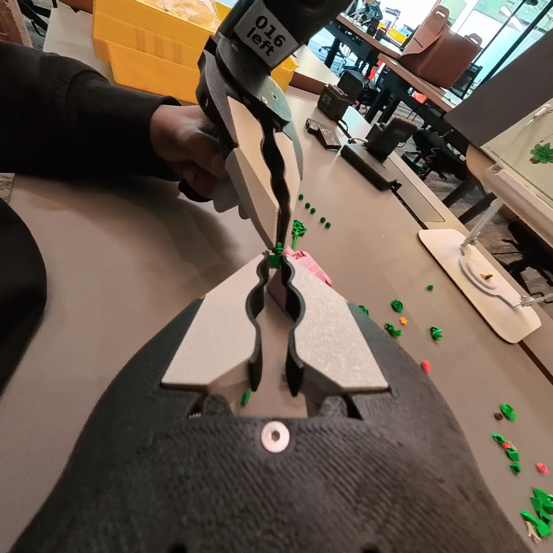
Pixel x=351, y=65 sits 411.5 cm from the camera.
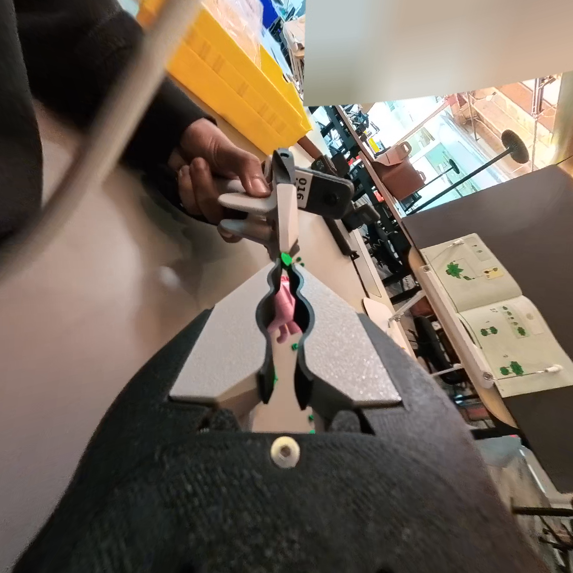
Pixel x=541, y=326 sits 36.0 cm from the camera.
